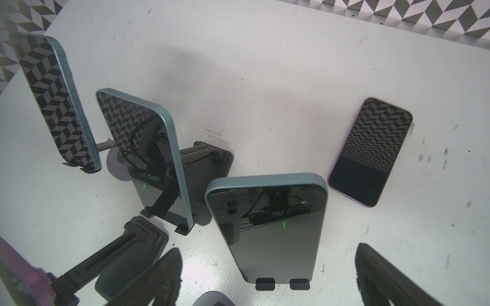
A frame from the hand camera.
Would a block dropped immediately to the image-left of the teal-edged phone at (267, 233) crowd the space between the teal-edged phone at (267, 233) and the purple phone at (371, 153)?
A) no
B) yes
A)
If a detector's box for the teal-edged phone at (267, 233) landed squarely on the purple phone at (371, 153), is the box displaced to the left or right of where it belongs?
A) right
B) left
A)
